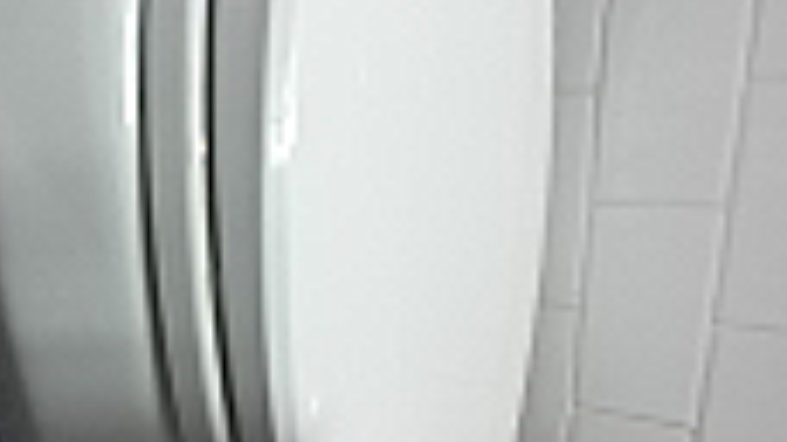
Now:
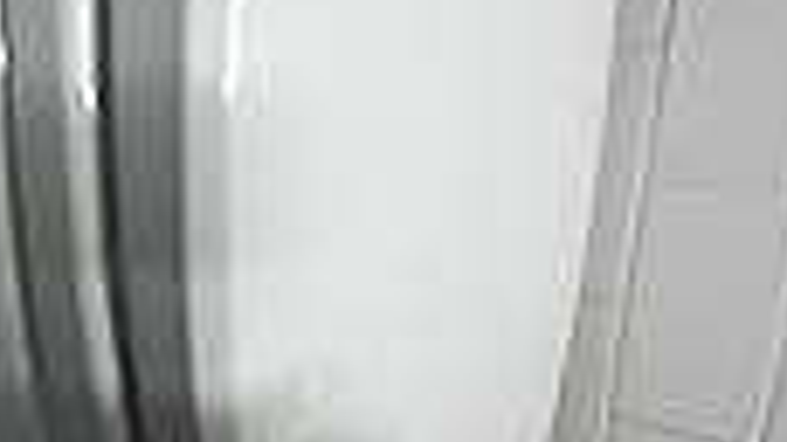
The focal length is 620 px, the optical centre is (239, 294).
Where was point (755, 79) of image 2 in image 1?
[673, 118]
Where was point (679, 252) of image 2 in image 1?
[622, 262]
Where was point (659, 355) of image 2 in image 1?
[610, 351]
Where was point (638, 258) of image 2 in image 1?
[588, 269]
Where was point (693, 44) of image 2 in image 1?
[622, 90]
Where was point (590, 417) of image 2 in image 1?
[556, 407]
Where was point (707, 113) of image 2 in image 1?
[636, 146]
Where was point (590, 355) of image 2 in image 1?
[553, 353]
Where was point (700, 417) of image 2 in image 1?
[647, 402]
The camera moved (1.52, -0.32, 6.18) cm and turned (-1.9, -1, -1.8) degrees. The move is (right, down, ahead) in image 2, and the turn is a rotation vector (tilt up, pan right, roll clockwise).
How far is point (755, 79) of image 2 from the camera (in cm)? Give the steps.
In image 1: (673, 118)
Lens distortion: small
With the camera's turn undone = (673, 118) rotated by (1.9, 1, 1.8) degrees = (699, 107)
Shift in x = 699 − 755 = -56 px
Pixels from centre = 699 − 239 = 460 px
Depth = (focal length × move right − pixels from centre × move ahead) ÷ shift = (620 × 1.52 − 460 × 6.18) ÷ (-56) = (942.4 − 2842.8) ÷ (-56) = -1900.4 ÷ (-56) = 33.9 cm
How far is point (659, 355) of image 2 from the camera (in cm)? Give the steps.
In image 1: (610, 351)
Lens distortion: small
With the camera's turn undone = (610, 351) rotated by (1.9, 1, 1.8) degrees = (622, 343)
Shift in x = 622 − 659 = -37 px
Pixels from centre = 622 − 239 = 383 px
Depth = (focal length × move right − pixels from centre × move ahead) ÷ shift = (620 × 1.52 − 383 × 6.18) ÷ (-37) = (942.4 − 2366.94) ÷ (-37) = -1424.54 ÷ (-37) = 38.5 cm
